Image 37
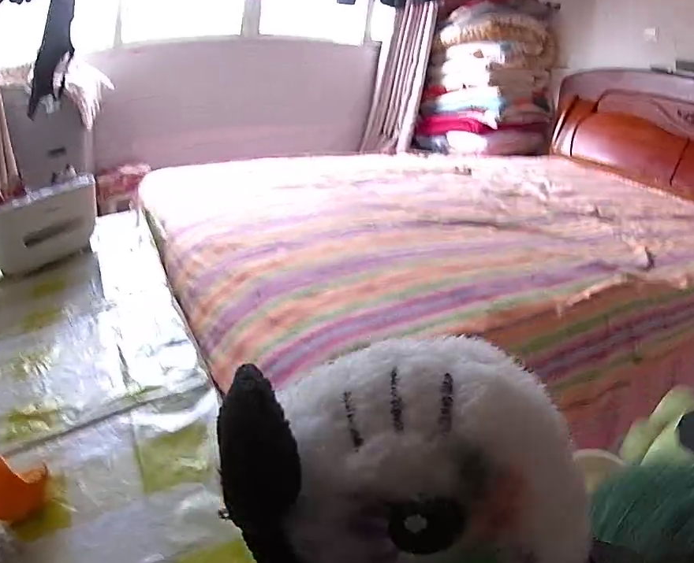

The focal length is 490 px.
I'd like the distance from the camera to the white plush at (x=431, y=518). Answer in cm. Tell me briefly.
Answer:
Approximately 7.1 cm.
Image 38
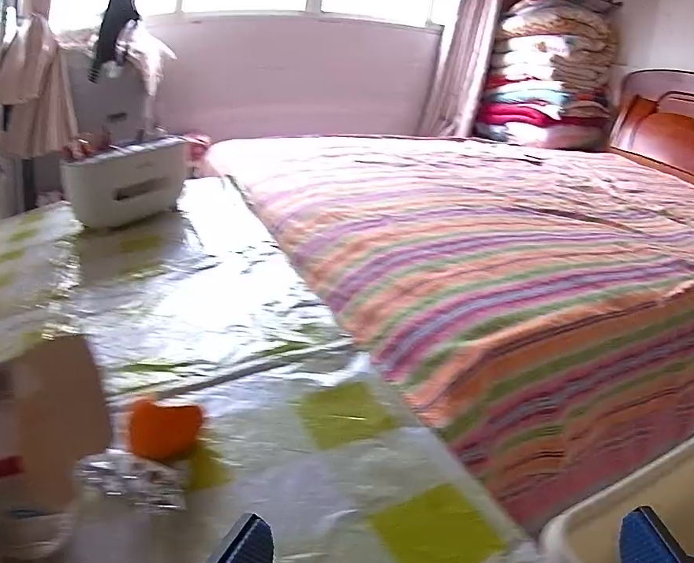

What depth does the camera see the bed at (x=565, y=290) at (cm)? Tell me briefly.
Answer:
Looks like 50.2 cm.
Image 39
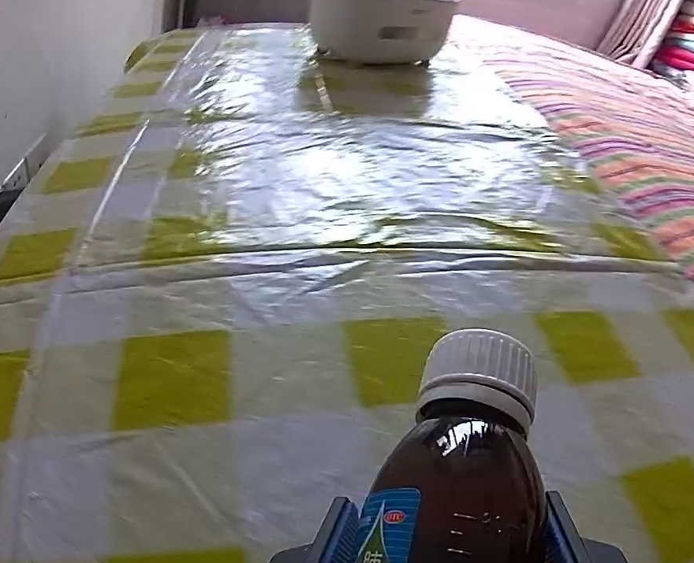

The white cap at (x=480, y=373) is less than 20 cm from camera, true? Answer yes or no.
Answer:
Yes
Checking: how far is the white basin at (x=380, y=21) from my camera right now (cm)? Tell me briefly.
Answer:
Somewhere near 61.0 cm.
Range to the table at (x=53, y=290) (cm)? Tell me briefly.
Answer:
Roughly 25.6 cm from the viewpoint.
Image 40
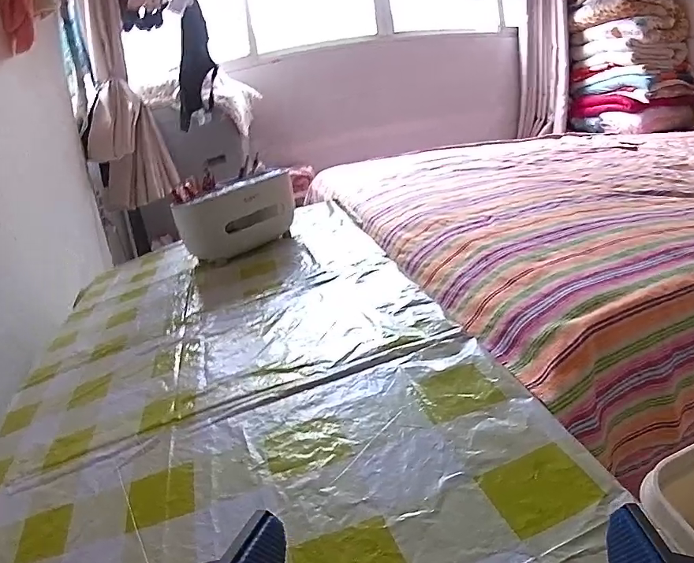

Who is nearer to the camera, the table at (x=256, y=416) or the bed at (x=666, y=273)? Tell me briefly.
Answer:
The table.
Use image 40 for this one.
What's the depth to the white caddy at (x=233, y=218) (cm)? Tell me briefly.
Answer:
It's 79.4 cm away.
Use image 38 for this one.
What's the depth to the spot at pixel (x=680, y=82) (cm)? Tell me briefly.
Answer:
About 194.2 cm.
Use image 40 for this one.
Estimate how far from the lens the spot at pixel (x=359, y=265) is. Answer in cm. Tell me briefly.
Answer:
The spot at pixel (x=359, y=265) sits about 64.5 cm away.
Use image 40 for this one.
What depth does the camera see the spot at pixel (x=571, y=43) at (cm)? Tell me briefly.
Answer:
Estimated at 252.7 cm.
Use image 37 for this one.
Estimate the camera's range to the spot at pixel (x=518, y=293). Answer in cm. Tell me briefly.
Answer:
Looks like 55.5 cm.
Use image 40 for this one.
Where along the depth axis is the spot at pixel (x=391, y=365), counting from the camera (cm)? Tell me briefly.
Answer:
The spot at pixel (x=391, y=365) sits about 39.3 cm away.
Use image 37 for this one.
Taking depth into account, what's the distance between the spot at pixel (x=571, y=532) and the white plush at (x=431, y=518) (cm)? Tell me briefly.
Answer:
approx 2.7 cm
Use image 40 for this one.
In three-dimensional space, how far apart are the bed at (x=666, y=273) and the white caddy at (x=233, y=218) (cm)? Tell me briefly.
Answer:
Looks like 64.0 cm.
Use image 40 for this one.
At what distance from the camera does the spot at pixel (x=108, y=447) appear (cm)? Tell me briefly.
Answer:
Estimated at 37.5 cm.
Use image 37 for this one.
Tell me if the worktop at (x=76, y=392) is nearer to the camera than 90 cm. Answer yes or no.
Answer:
Yes
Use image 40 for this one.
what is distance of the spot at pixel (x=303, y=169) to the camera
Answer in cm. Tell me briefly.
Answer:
253.9 cm, roughly.
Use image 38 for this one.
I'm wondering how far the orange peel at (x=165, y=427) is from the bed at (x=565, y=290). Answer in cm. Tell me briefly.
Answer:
About 43.1 cm apart.
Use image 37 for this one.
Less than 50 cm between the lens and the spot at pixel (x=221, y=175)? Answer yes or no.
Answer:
No
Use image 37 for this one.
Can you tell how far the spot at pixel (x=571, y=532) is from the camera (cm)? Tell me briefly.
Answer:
I'd estimate 7.2 cm.
